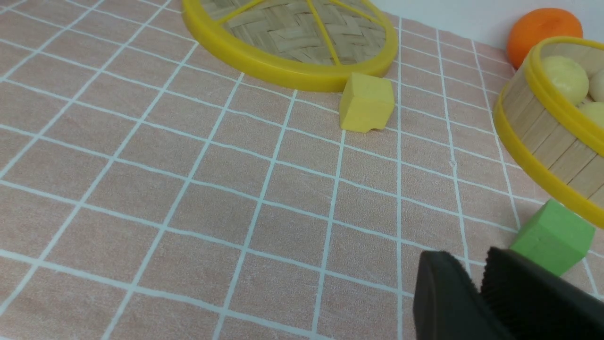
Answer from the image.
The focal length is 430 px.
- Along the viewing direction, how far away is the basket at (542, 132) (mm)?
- Close to 366 millimetres.
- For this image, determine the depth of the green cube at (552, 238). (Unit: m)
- Roughly 0.284 metres from the viewpoint.
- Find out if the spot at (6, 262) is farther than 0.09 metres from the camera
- yep
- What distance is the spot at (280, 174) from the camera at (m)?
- About 0.301 metres.
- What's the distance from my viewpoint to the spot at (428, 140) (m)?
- Around 0.377 metres.
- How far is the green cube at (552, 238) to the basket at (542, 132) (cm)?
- Just about 12.1 centimetres.
